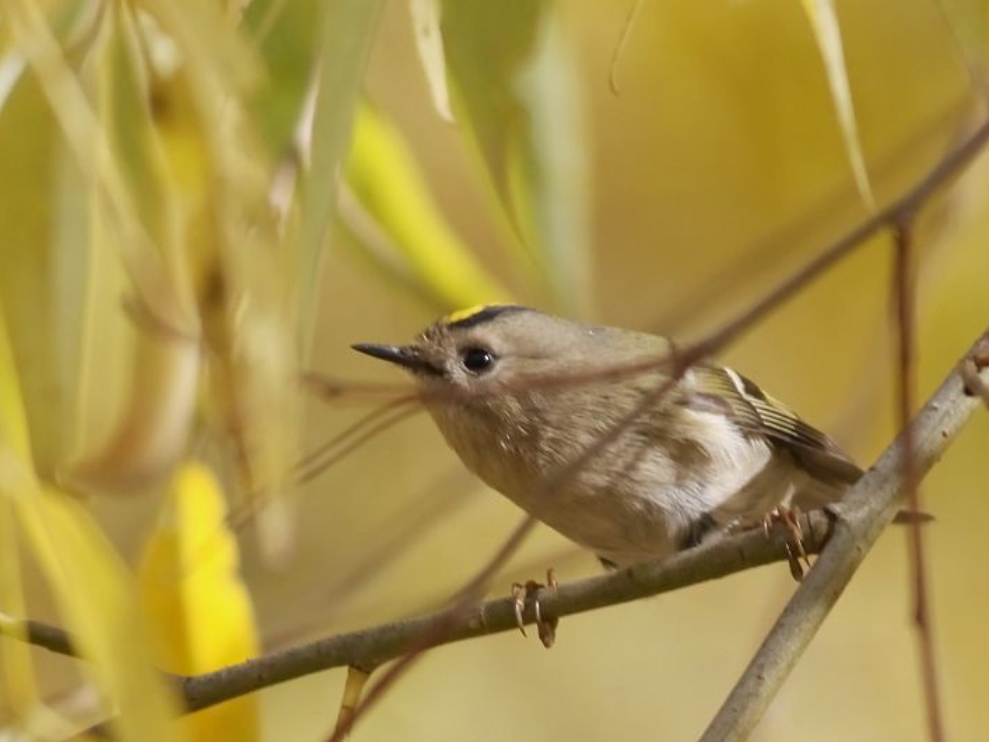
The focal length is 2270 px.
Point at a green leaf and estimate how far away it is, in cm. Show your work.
Location: (411, 219)
Endpoints: (357, 115), (467, 305)
Apparent size = √((467 − 357)² + (305 − 115)²) = 220 px
Physical size ≈ 3.7 cm
Distance = focal length × physical size ÷ apparent size = 2270 × 3.7 ÷ 220 = 38.2 cm
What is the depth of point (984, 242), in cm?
48.9
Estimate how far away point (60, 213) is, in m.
0.343
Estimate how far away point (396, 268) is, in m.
0.371
